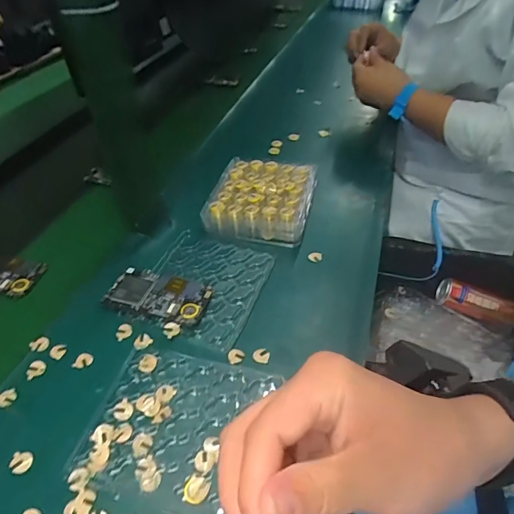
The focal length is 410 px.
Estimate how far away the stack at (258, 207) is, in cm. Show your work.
Opposite edges: (209, 195), (310, 208)
Physical span ≈ 15.5 cm
Apparent span = √((310 - 209)² + (208 - 195)²) = 102 px
Depth = focal length · physical span / apparent span = 410 · 15.5 / 102 = 62.3 cm
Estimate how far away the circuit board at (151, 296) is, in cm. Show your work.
Opposite edges: (113, 283), (206, 308)
Physical span ≈ 11.8 cm
Apparent span = √((206 - 113)² + (308 - 283)²) = 96 px
Depth = focal length · physical span / apparent span = 410 · 11.8 / 96 = 50.4 cm
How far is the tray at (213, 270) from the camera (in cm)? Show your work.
Opposite edges: (236, 245), (188, 340)
Physical span ≈ 13.4 cm
Apparent span = √((236 - 188)² + (340 - 245)²) = 106 px
Depth = focal length · physical span / apparent span = 410 · 13.4 / 106 = 51.8 cm
